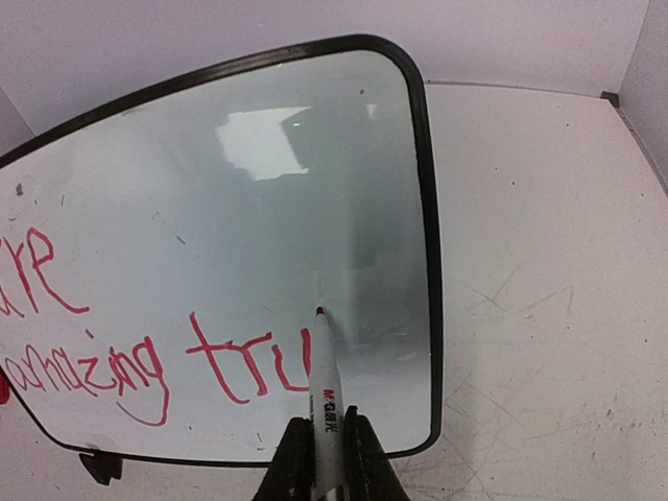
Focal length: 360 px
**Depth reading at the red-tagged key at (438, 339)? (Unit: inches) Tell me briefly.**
I can't find the red-tagged key in this picture.

**What's the depth to the whiteboard at (261, 188)? (Unit: inches) Answer in a sentence.**
The distance from the camera to the whiteboard at (261, 188) is 5 in.

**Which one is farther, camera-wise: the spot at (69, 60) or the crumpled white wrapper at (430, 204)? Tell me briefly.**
There isn't a crumpled white wrapper in this view.

